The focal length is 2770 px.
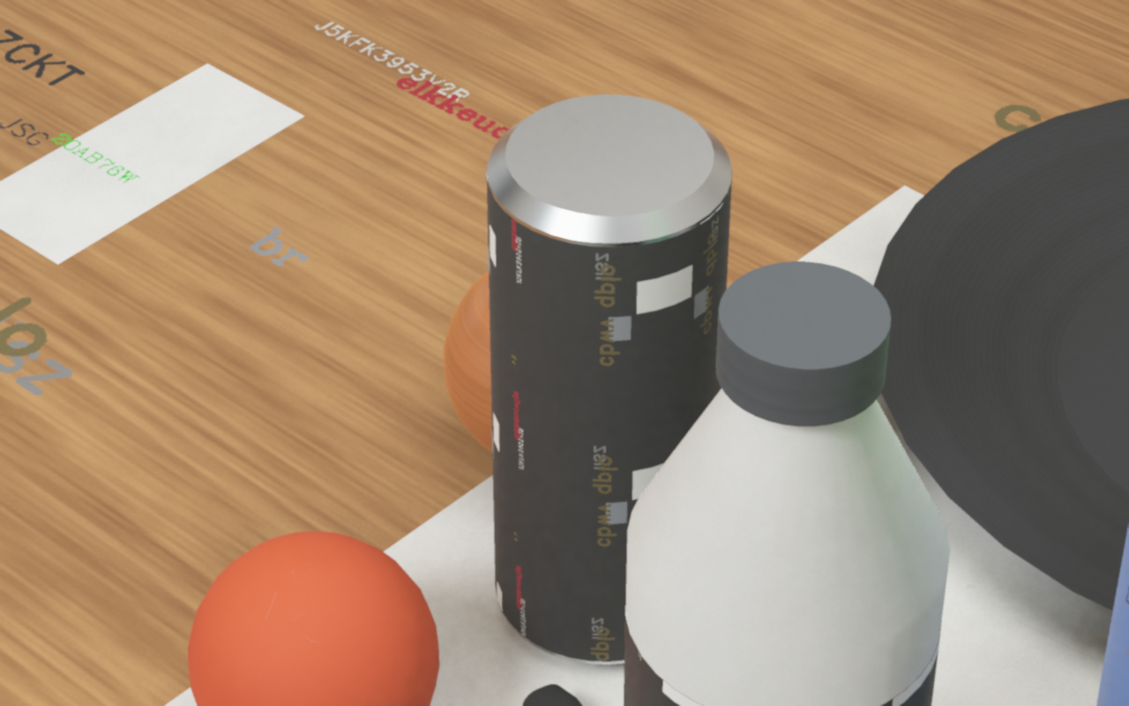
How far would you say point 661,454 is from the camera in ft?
2.036

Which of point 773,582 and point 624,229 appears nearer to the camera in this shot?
point 773,582

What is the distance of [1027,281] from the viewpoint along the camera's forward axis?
0.765 m

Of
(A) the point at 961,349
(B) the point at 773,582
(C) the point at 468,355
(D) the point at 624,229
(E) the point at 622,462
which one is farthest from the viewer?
(A) the point at 961,349

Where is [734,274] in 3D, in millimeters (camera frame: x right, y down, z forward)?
(48, -22, 786)

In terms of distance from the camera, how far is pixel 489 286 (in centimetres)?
61.5

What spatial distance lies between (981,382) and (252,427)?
19.3cm

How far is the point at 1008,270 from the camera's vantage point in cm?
76.6

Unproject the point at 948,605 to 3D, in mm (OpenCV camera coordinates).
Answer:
(94, 62, 680)

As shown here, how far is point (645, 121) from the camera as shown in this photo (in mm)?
606

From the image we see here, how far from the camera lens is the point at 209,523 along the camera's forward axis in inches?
27.80

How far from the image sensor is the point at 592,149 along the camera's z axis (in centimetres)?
59.8

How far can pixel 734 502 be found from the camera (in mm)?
492

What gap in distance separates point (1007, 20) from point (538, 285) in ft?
1.122

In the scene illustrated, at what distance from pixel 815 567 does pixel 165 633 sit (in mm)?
235

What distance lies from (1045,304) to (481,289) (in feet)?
0.546

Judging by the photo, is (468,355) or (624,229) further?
(468,355)

